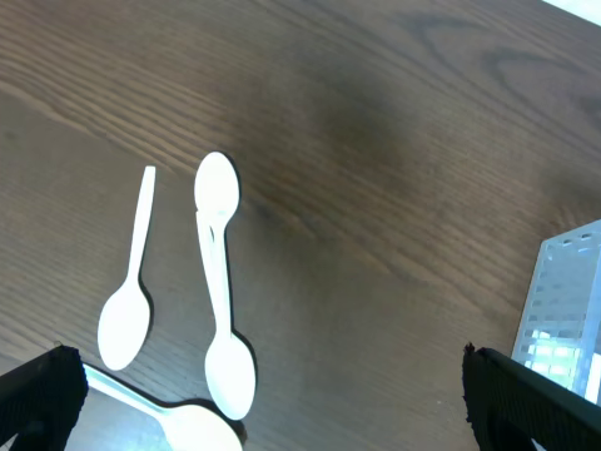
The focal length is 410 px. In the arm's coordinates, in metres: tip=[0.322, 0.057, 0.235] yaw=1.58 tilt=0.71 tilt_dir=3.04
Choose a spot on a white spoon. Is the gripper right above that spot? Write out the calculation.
White spoon: at (229, 357)
Spot straight below the gripper: (237, 341)
Error right in the picture ≈ -0.005 m
Error up in the picture ≈ -0.012 m
Picture right, in the arm's axes = (cos(yaw), sin(yaw)) = (cos(1.58), sin(1.58)) = (-0.009, 1.000)
Picture up, in the arm's axes = (-sin(yaw), cos(yaw)) = (-1.000, -0.009)
Move = error right × picture right + error up × picture up = -0.005 × (-0.009, 1.000) + (-0.012) × (-1.000, -0.009) = (0.012, -0.005) m
Target = tip + move = (0.322, 0.057) + (0.012, -0.005) = (0.334, 0.052) m
Length of the move = √(0.012² + (-0.005)²) = 0.013 m
Lined up (within 0.02 m)? 0.013 < 0.02, so yes
